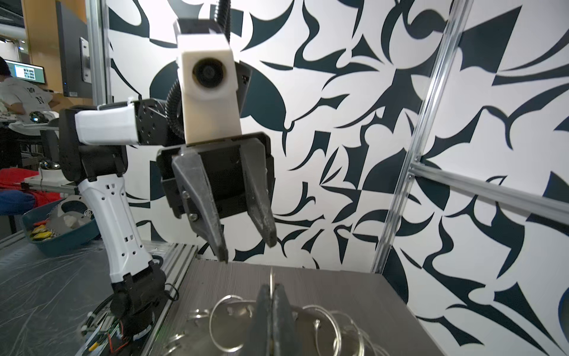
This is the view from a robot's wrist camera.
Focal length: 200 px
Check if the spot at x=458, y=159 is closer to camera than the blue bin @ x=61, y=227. yes
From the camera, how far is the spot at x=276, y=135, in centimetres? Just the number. 67.4
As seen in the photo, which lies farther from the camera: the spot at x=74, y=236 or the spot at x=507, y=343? spot at x=74, y=236
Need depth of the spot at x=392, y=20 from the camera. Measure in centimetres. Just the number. 60.8
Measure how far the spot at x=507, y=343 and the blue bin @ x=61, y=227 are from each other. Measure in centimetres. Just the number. 123.6
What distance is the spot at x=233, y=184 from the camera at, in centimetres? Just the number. 18.8
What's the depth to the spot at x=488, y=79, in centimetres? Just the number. 51.7
